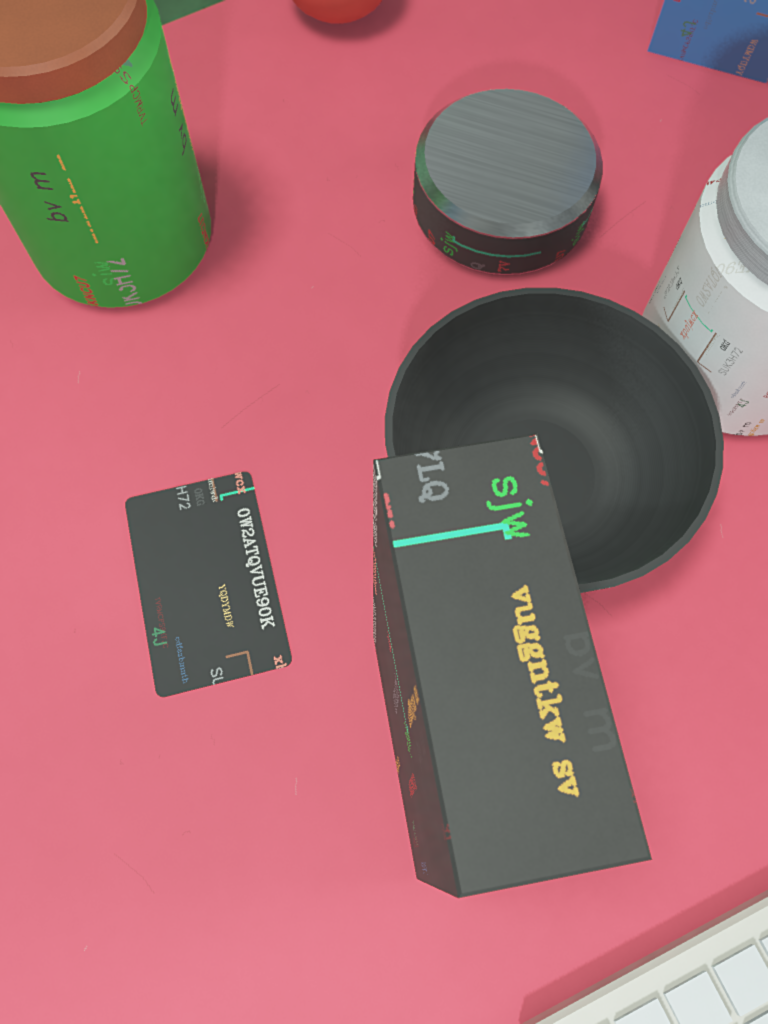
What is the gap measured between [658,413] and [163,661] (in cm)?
22.3

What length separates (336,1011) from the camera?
0.306 meters

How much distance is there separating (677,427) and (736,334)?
4.6 centimetres

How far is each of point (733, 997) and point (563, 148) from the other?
1.124 ft

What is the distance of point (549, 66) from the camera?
0.465 meters

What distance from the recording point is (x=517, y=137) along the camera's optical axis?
1.319ft

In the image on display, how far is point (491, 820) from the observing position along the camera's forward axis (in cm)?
16.8

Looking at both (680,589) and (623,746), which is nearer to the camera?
(623,746)

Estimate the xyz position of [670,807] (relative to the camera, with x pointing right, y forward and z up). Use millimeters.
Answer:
(107, 331, -110)

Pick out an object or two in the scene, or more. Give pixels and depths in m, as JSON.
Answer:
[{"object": "card", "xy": [206, 584], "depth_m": 0.360}, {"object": "box", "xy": [493, 675], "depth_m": 0.178}]

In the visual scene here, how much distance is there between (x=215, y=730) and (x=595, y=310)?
22.5 centimetres

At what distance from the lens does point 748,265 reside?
0.305 metres

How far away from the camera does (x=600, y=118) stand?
1.484 ft

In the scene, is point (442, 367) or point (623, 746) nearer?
point (623, 746)

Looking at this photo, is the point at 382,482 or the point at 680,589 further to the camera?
the point at 680,589

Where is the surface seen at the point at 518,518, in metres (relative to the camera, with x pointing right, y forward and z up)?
(0.029, 0.190, -0.001)

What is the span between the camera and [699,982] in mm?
295

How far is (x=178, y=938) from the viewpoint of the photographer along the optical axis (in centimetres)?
31.4
